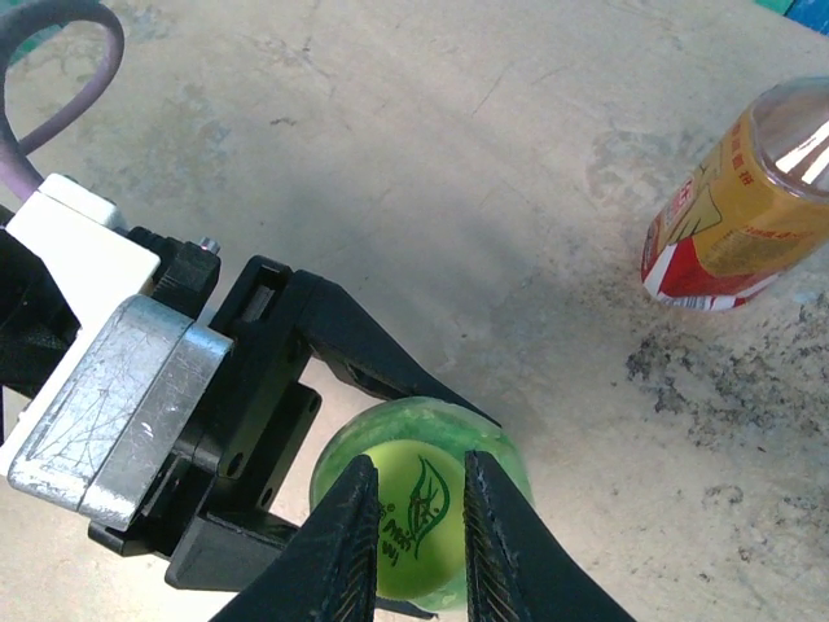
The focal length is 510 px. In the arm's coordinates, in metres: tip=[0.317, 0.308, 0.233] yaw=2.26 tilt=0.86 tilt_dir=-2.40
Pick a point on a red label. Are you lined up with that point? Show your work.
Red label: pixel (692, 271)
Going straight down, the gripper lands at: (428, 484)
Gap right in the picture: about 0.142 m
Gap up in the picture: about 0.117 m
Picture right, in the arm's axes = (cos(yaw), sin(yaw)) = (cos(2.26), sin(2.26)) = (-0.636, 0.772)
Picture up, in the arm's axes = (-sin(yaw), cos(yaw)) = (-0.772, -0.636)
Move = gap right * picture right + gap up * picture up = 0.142 * (-0.636, 0.772) + 0.117 * (-0.772, -0.636) = (-0.181, 0.035) m
New position = tip + move = (0.317, 0.308) + (-0.181, 0.035) = (0.136, 0.343) m
Length of the move = sqrt((-0.181)^2 + 0.035^2) = 0.184 m
Lined up (within 0.02 m)? 0.184 >= 0.02, so no
